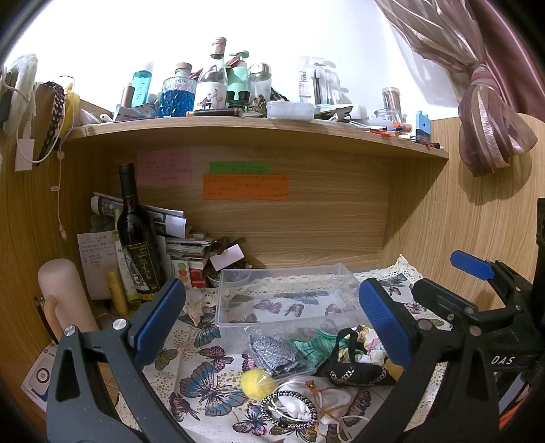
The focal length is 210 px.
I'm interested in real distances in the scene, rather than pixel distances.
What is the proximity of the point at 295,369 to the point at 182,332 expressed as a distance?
197 millimetres

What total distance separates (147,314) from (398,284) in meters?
0.539

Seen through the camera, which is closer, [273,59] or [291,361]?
[291,361]

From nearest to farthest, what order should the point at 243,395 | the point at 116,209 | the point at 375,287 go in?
the point at 375,287, the point at 243,395, the point at 116,209

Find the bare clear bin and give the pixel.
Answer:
(286,273)

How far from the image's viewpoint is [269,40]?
412 mm

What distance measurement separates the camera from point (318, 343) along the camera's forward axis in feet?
0.779

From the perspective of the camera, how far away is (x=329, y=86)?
16.40 inches

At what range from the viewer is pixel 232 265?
1.484ft

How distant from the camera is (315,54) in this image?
437 mm

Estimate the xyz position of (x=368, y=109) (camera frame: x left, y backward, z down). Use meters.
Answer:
(-0.276, -0.496, -0.319)

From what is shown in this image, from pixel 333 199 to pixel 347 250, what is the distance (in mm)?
153

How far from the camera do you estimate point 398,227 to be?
508 millimetres

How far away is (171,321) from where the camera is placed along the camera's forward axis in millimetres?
81

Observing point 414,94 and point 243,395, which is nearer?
point 243,395

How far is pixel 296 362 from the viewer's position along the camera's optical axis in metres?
0.207

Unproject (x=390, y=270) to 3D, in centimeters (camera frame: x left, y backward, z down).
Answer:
(-31.8, -48.9, 13.4)

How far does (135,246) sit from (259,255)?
0.307 m
